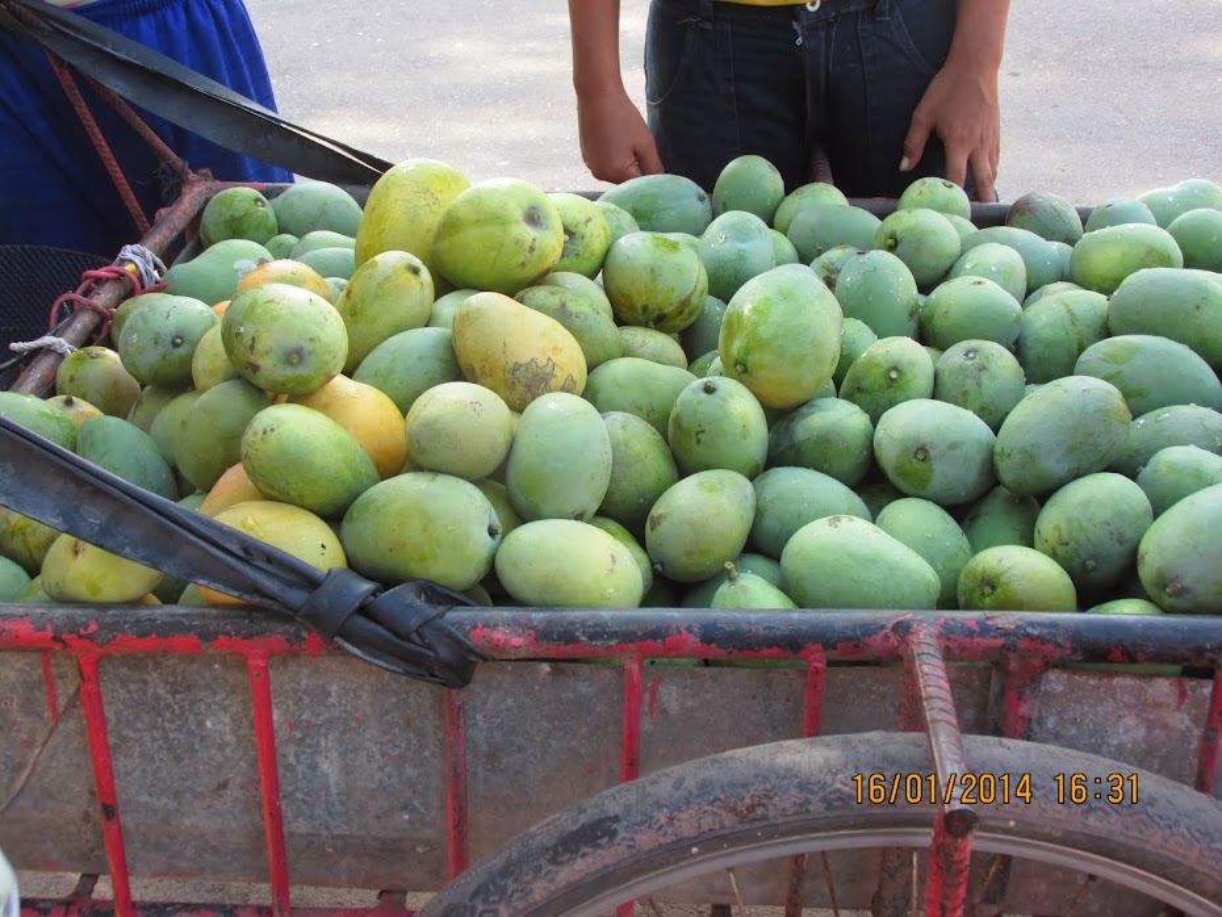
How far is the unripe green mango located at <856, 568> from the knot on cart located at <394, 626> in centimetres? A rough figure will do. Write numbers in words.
thirty-three centimetres

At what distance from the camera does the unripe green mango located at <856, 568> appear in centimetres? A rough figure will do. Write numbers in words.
one hundred twenty-five centimetres

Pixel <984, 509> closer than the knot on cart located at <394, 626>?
no

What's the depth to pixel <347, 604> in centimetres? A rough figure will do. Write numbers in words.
one hundred thirteen centimetres

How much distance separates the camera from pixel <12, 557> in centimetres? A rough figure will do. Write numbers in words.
one hundred thirty-two centimetres

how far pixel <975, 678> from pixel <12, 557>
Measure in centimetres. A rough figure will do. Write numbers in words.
sixty-nine centimetres

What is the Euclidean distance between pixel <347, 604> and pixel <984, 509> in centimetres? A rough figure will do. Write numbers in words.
fifty-two centimetres

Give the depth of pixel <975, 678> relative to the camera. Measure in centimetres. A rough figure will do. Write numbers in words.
one hundred seventeen centimetres

